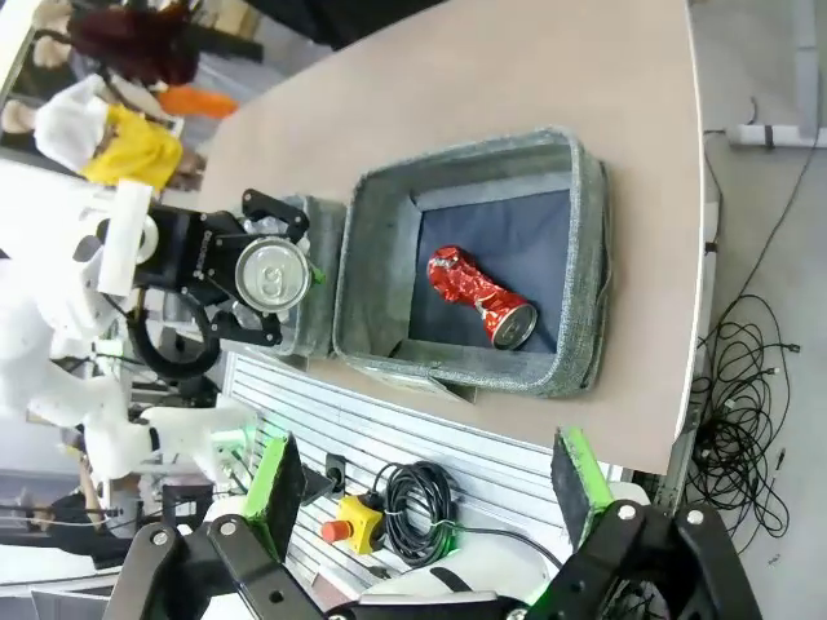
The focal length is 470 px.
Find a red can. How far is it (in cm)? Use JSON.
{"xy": [478, 295], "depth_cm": 44.6}
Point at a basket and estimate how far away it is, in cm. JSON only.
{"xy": [584, 258], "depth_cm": 35.3}
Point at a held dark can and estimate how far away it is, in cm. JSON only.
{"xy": [273, 274], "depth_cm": 34.3}
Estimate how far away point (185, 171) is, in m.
2.367
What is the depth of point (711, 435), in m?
0.960
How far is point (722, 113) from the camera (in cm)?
104.0
